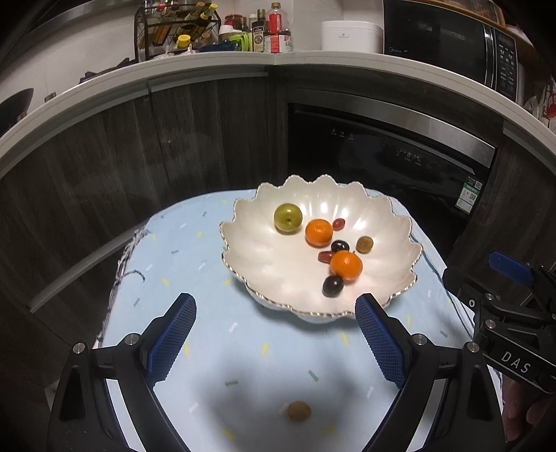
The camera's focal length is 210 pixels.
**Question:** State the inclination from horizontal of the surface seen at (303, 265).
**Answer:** 1°

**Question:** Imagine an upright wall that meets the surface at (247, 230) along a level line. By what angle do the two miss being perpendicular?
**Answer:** 51°

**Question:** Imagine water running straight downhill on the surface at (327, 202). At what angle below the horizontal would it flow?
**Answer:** 45°

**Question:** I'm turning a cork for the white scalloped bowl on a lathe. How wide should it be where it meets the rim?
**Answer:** 10.7 in

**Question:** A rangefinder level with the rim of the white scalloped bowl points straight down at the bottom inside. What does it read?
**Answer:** 2.4 in

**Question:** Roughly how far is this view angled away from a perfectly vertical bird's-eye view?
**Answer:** 51°

